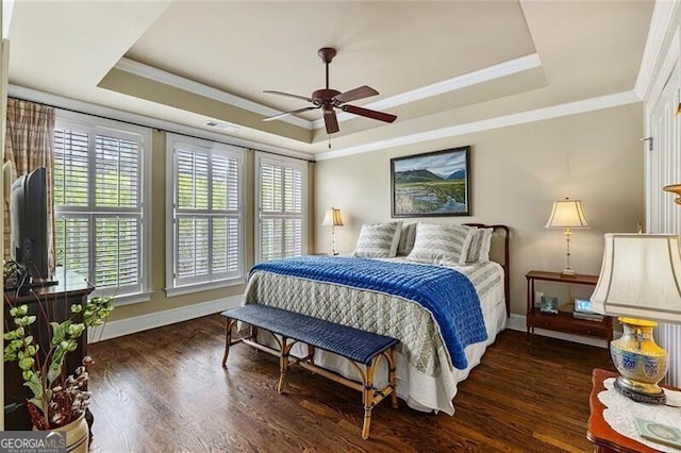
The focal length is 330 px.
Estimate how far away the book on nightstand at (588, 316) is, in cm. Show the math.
Endpoints: (572, 315), (604, 319)
Actual span ≈ 29.4 cm
Span in the image = √((604 − 572)² + (319 − 315)²) = 32 px
Distance from the camera = focal length × actual span / span in the image = 330 × 29.4 / 32 = 303.2 cm
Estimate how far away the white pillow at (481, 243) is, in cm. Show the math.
Endpoints: (482, 227), (477, 262)
Actual span ≈ 37.9 cm
Span in the image = √((482 − 477)² + (262 − 227)²) = 35 px
Distance from the camera = focal length × actual span / span in the image = 330 × 37.9 / 35 = 357.3 cm
